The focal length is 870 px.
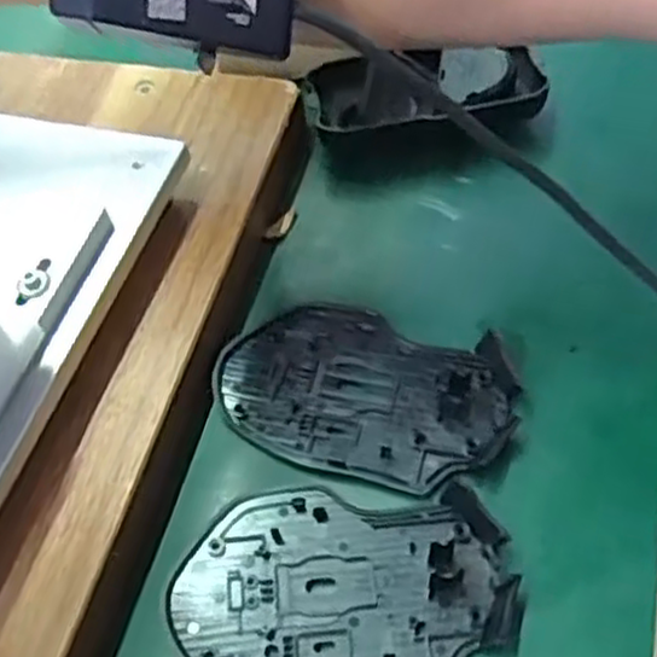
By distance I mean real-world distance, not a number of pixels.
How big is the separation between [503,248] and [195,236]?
13.6 centimetres

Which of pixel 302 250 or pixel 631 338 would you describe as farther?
pixel 302 250

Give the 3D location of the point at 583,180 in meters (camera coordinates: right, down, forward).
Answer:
(0.122, -0.071, 0.418)

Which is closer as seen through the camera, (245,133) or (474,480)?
(474,480)

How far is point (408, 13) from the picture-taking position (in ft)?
0.944

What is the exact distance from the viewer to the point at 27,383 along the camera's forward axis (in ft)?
1.000

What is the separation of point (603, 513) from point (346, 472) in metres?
0.096

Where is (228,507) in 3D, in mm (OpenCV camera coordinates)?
(-37, 67, 320)

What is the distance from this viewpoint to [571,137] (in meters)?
0.420

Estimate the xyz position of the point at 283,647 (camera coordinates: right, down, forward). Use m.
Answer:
(-0.015, 0.108, 0.289)

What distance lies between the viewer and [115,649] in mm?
295

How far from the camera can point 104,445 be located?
1.031ft

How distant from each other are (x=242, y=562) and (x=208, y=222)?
0.146m

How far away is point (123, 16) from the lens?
25.5 cm

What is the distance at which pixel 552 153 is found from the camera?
0.420 meters

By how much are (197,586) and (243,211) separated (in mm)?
163

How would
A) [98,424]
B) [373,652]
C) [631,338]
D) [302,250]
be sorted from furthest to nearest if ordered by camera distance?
[302,250] → [631,338] → [98,424] → [373,652]

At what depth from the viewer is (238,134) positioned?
0.402 meters

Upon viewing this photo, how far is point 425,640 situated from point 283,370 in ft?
0.396

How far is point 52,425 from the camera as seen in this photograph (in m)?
0.324

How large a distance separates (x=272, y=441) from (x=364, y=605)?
7.3 centimetres

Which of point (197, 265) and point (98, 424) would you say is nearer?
point (98, 424)

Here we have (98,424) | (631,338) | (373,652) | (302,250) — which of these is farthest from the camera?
(302,250)
